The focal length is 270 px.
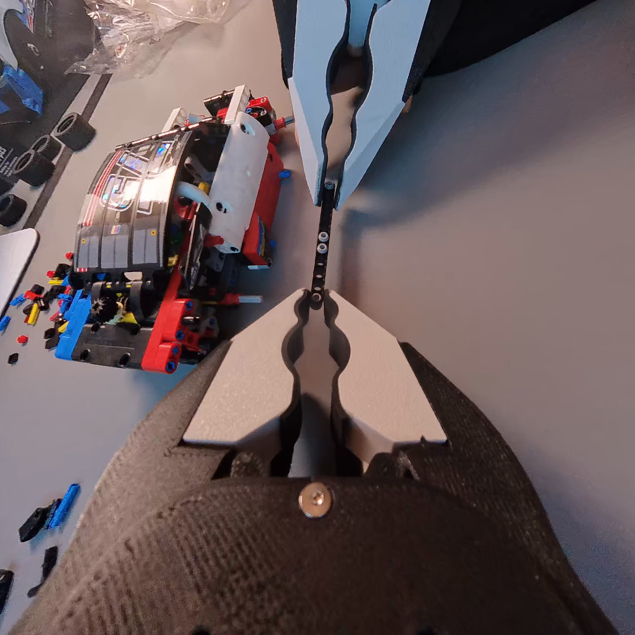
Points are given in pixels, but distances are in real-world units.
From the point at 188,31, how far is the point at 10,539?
590mm

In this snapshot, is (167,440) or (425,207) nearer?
(167,440)

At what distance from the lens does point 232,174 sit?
16.8 centimetres

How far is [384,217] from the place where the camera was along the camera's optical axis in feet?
0.569

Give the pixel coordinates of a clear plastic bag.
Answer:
[144, 31]

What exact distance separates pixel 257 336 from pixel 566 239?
159 millimetres

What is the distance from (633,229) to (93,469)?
0.336 metres

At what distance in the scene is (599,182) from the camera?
0.454 ft

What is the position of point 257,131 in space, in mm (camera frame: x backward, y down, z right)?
(-184, -129, -42)

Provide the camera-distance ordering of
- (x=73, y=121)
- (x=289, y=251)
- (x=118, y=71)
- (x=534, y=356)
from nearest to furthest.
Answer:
(x=534, y=356) < (x=289, y=251) < (x=73, y=121) < (x=118, y=71)

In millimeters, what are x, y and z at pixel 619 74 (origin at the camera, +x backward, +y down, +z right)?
(-154, -141, 175)

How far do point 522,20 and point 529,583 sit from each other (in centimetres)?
29.4

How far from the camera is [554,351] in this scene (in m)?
0.120

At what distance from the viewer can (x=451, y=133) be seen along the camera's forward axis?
17.8 cm

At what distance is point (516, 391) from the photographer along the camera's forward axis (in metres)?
0.120

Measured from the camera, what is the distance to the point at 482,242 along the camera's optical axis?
147 mm

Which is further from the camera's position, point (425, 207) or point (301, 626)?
point (425, 207)

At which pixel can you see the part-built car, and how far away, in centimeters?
(165, 240), 13.6 centimeters

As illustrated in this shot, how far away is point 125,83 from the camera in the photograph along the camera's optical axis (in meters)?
0.390
